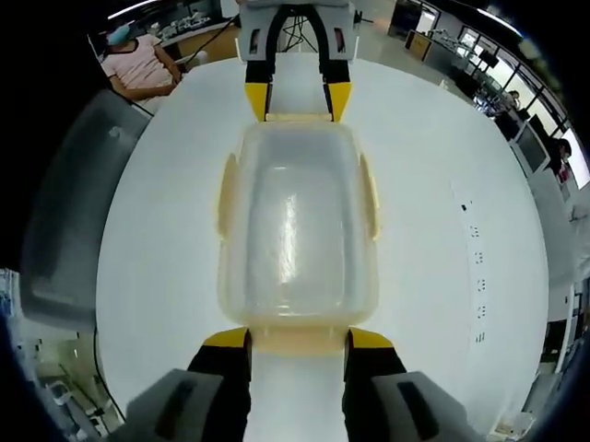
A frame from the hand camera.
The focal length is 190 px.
Please report the distance between the lens and pixel (x=249, y=238). Give it in meters. Return JSON.
Answer: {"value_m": 0.188}
quick check: pixel (x=380, y=118) or pixel (x=272, y=253) closer to cam? Return JSON.
Answer: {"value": "pixel (x=272, y=253)"}
Pixel (x=249, y=238) is how far from pixel (x=322, y=331), in meters? Return JSON.
Answer: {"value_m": 0.116}
Looking at this photo, what's the depth of pixel (x=289, y=333), in meters? Return JSON.
Answer: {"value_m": 0.105}
